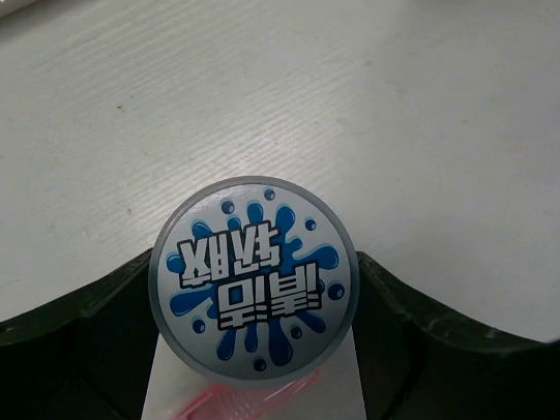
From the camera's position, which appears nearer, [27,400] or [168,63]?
[27,400]

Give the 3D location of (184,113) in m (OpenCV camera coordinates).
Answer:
(-0.049, -0.049, 0.207)

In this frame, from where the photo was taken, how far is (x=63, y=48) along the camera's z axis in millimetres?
210

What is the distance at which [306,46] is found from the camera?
0.209 metres

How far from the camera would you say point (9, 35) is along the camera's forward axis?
0.210 metres

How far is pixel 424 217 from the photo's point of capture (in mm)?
202

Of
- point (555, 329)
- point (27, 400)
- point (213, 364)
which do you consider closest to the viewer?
point (27, 400)

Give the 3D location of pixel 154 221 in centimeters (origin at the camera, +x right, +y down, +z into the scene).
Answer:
(-6.3, 0.6, 20.2)

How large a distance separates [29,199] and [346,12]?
0.620 ft

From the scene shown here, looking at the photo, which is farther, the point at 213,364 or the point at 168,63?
the point at 168,63

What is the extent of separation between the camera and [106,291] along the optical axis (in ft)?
0.328

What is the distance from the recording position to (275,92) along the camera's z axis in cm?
20.8

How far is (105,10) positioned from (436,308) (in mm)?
216

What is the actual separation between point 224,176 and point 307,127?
49 mm

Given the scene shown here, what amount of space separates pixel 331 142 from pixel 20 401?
0.560 feet

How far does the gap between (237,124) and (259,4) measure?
0.065m

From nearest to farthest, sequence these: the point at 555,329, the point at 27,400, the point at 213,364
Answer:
1. the point at 27,400
2. the point at 213,364
3. the point at 555,329

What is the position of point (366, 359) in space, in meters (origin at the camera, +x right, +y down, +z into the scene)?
(0.025, 0.042, 0.115)

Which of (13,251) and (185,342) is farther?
(13,251)

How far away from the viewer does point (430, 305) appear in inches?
3.64

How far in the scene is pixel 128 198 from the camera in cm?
20.3

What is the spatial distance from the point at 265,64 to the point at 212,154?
5.4 centimetres

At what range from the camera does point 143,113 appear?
0.679ft
